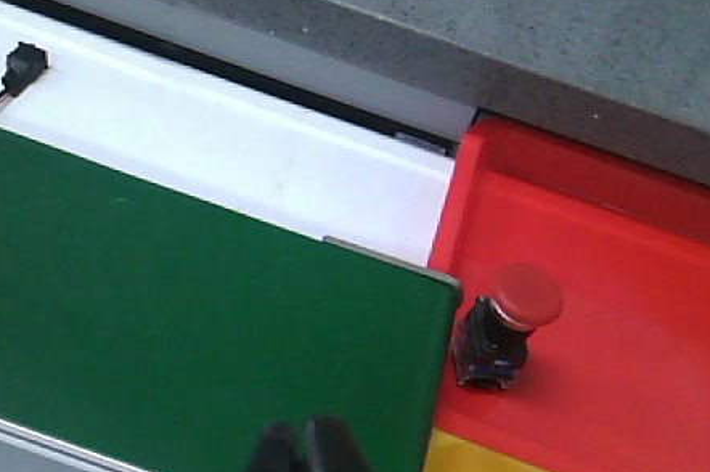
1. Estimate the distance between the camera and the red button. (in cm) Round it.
40
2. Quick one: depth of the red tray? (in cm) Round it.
48
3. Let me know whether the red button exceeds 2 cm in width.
yes
